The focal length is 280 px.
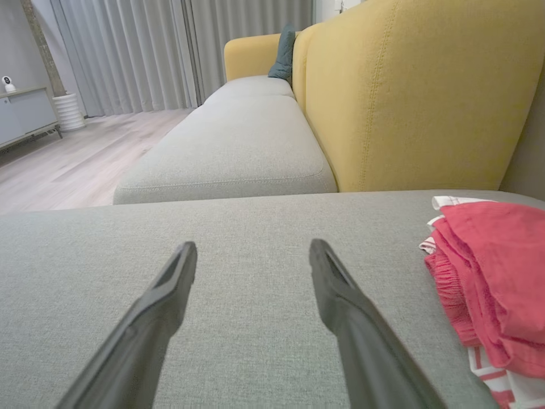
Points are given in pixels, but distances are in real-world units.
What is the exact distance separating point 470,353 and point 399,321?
0.171 feet

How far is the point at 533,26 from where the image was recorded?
468 millimetres

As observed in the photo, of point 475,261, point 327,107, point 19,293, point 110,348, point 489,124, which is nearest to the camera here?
point 110,348

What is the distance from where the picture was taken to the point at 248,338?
0.227m

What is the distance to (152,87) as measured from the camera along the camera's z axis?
3595 mm

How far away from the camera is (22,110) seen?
2284 millimetres

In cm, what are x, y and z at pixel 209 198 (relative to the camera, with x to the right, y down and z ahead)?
(-14.8, -1.4, 65.0)

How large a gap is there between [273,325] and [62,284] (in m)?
0.249

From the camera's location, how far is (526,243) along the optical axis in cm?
22.0

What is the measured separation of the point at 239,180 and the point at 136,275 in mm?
381

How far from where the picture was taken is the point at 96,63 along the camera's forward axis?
3.458 metres

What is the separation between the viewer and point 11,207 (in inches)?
53.92

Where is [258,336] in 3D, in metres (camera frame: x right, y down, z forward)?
(-0.012, 0.112, 0.229)

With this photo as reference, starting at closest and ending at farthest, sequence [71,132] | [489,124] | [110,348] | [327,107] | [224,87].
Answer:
[110,348]
[489,124]
[327,107]
[224,87]
[71,132]

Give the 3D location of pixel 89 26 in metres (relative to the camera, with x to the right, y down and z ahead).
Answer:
(-2.194, -2.146, 3.270)

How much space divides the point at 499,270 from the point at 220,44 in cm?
384.4

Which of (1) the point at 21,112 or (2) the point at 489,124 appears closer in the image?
(2) the point at 489,124

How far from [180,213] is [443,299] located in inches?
14.10

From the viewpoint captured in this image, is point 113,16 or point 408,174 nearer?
point 408,174

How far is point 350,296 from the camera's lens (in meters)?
0.080

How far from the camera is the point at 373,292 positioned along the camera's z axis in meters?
0.267

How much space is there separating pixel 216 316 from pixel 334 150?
1.917 ft

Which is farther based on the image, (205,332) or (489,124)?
(489,124)
